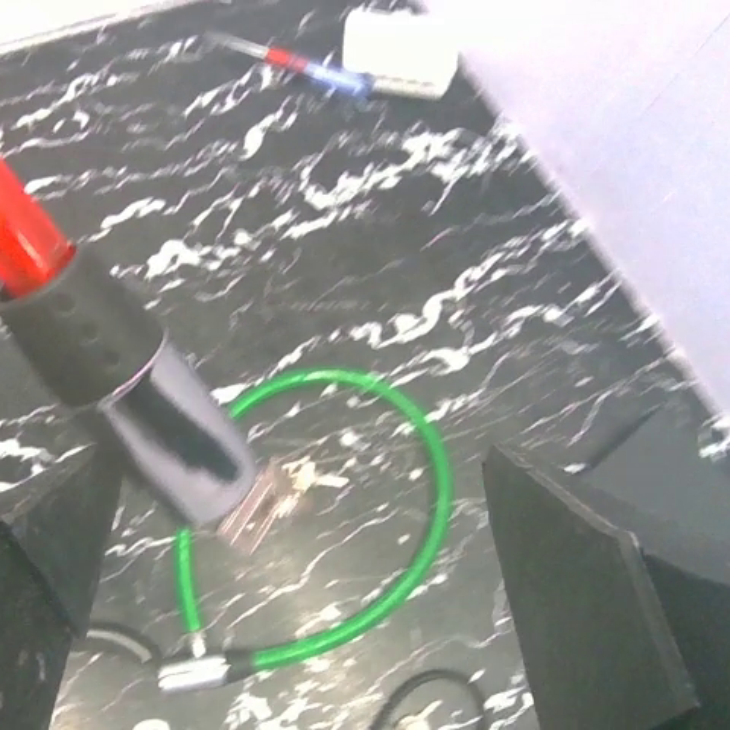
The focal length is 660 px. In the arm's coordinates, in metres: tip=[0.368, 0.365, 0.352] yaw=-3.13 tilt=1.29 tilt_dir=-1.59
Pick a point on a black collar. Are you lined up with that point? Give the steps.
Black collar: at (76, 336)
Going straight down, the gripper lands at: (252, 592)
Gap right in the image ≈ -0.042 m
Gap up in the image ≈ 0.006 m
Image right, in the arm's axes = (cos(yaw), sin(yaw)) = (cos(-3.13), sin(-3.13)) = (-1.000, -0.012)
Image up, in the arm's axes = (-sin(yaw), cos(yaw)) = (0.012, -1.000)
Move = gap right × image right + gap up × image up = -0.042 × (-1.000, -0.012) + 0.006 × (0.012, -1.000) = (0.042, -0.005) m
Goal = tip + move = (0.368, 0.365) + (0.042, -0.005) = (0.410, 0.360) m
Length of the move = √(0.042² + (-0.005)²) = 0.042 m
Lined up (within 0.02 m)? 0.042 ≥ 0.02, so no
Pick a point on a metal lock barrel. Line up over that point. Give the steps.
Metal lock barrel: at (174, 434)
Going straight down, the gripper lands at: (252, 592)
Gap right in the image ≈ -0.026 m
Gap up in the image ≈ -0.006 m, ignoring height (the point only appears above the landing spot because of the viewpoint)
Image right, in the arm's axes = (cos(yaw), sin(yaw)) = (cos(-3.13), sin(-3.13)) = (-1.000, -0.012)
Image up, in the arm's axes = (-sin(yaw), cos(yaw)) = (0.012, -1.000)
Move = gap right × image right + gap up × image up = -0.026 × (-1.000, -0.012) + (-0.006) × (0.012, -1.000) = (0.026, 0.006) m
Goal = tip + move = (0.368, 0.365) + (0.026, 0.006) = (0.394, 0.371) m
Length of the move = √(0.026² + 0.006²) = 0.027 m
Lined up to begin with (within 0.02 m)? 0.027 ≥ 0.02, so no
